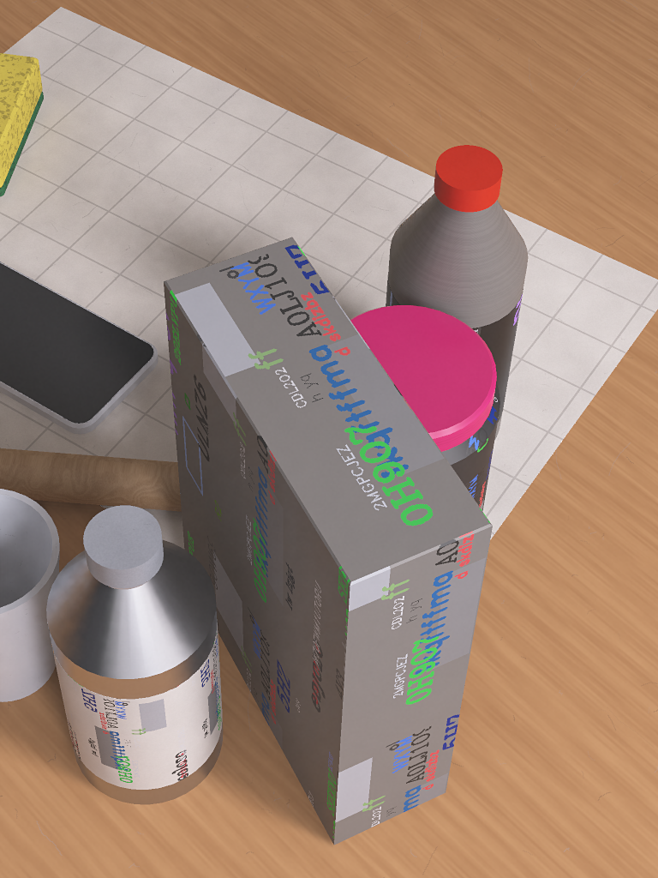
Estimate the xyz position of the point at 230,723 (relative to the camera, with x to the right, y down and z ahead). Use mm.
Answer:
(-45, 131, 767)

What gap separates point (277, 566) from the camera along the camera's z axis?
0.648m

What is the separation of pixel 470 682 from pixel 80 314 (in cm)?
30.2

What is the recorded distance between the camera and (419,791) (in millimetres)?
732

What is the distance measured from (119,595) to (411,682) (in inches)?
4.66

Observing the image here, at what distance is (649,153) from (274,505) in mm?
493

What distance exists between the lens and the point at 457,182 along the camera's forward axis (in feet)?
2.418

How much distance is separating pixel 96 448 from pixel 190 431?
176 millimetres

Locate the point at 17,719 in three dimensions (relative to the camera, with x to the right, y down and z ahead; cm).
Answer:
(-14.4, 13.0, 76.6)

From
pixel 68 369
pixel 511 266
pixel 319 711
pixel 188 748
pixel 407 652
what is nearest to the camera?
pixel 407 652

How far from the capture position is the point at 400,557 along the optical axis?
1.880 ft

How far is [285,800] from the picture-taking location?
744mm

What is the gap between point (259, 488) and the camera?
63.1 centimetres

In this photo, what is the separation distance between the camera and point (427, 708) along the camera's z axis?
0.671m

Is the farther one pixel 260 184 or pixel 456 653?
pixel 260 184

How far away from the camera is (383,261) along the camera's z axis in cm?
95.2

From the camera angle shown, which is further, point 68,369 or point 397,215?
point 397,215

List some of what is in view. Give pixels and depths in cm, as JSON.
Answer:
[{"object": "bottle", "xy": [137, 659], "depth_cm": 65.1}]
